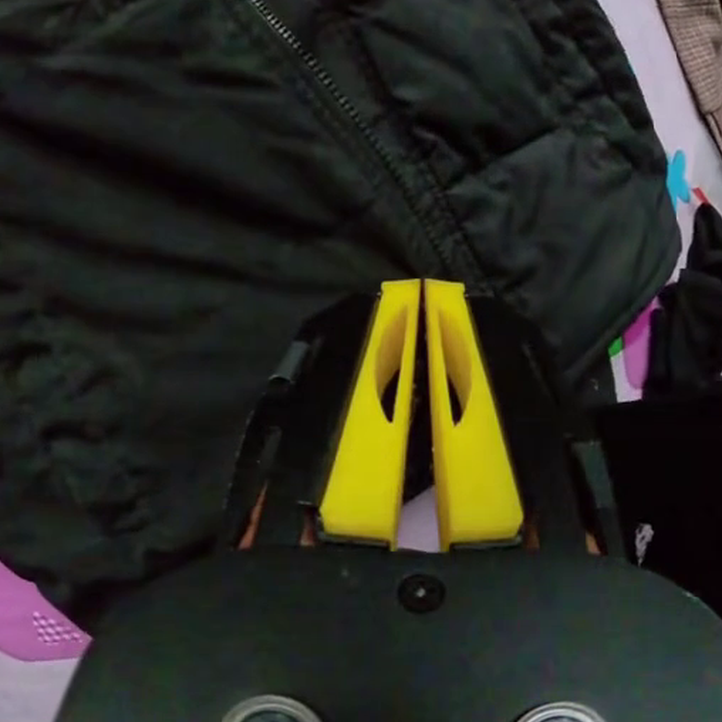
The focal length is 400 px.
Operator: Need to know if point (x=540, y=105) is further from the camera than point (x=658, y=350).
A. No
B. Yes
Robot: A.
Operator: How far away from the viewer does point (x=166, y=44) sit?
A. 4 cm
B. 13 cm
C. 7 cm
D. 23 cm
Robot: B.
Operator: Along the viewing direction, how far away is point (x=407, y=124)?
A. 2 cm
B. 4 cm
C. 8 cm
D. 16 cm
Robot: D.
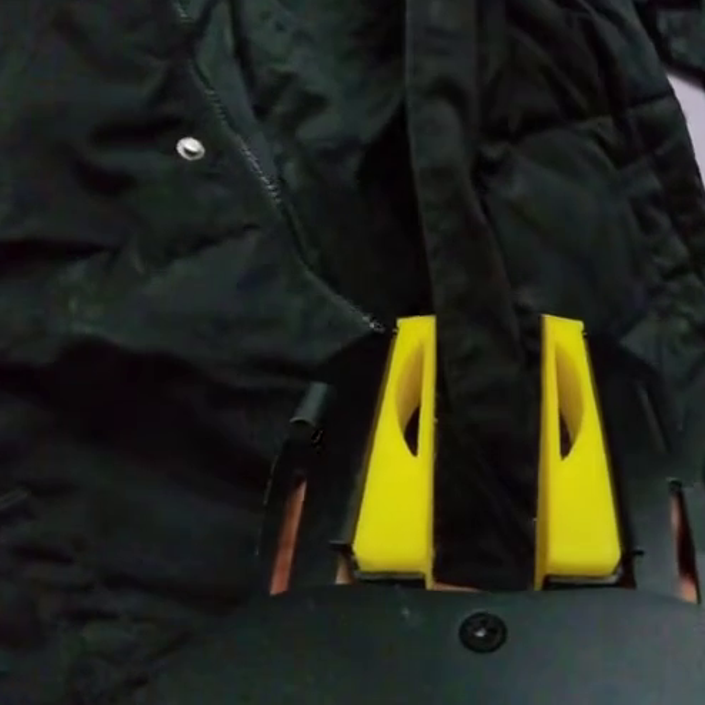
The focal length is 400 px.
Operator: Need to know if point (x=340, y=109) is further from the camera than point (x=691, y=331).
A. Yes
B. No
Robot: B.
Operator: How far away from the viewer does point (x=234, y=544) sit?
A. 21 cm
B. 14 cm
Robot: B.
Operator: Along the viewing direction, how far away is point (x=281, y=380)?
A. 14 cm
B. 10 cm
Robot: A.
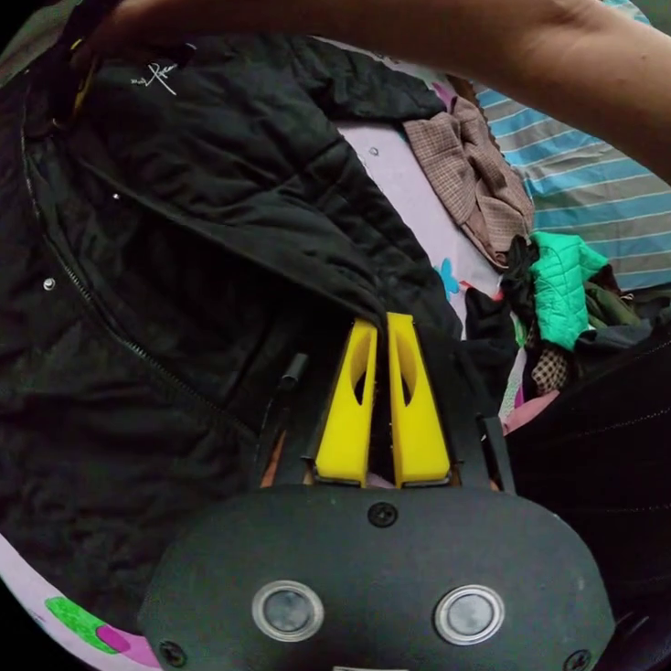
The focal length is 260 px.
Operator: Need to know if point (x=333, y=169) is further from the camera than point (x=558, y=328).
A. Yes
B. No
Robot: B.
Operator: How far away from the viewer does point (x=522, y=385) sit?
A. 16 cm
B. 50 cm
C. 9 cm
D. 28 cm
Robot: B.
Operator: Along the viewing direction, how far away is point (x=344, y=116)?
A. 19 cm
B. 27 cm
C. 13 cm
Robot: B.
